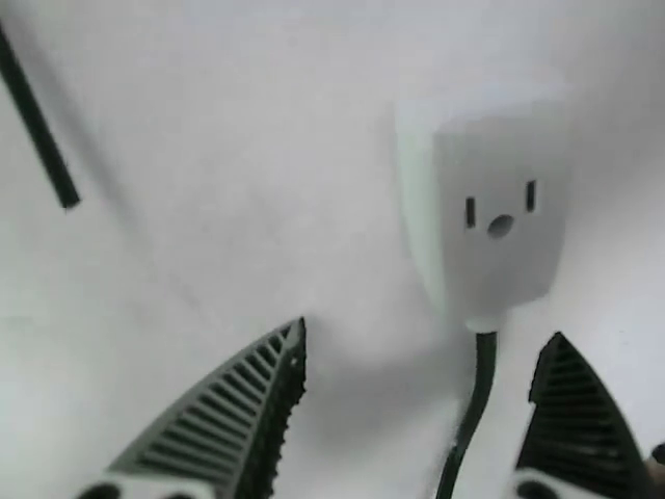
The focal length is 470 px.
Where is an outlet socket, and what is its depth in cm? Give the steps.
Pixel: (499, 218)
Edges: (404, 212), (567, 196)
Size in pixels = sqrt((567 - 404)**2 + (212 - 196)**2) = 164 px
Real size ~ 4.0 cm
Depth = focal length * real size / size in pixels = 470 * 4.0 / 164 = 11.5 cm
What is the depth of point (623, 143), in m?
0.119
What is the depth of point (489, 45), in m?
0.099
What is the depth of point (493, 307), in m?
0.131
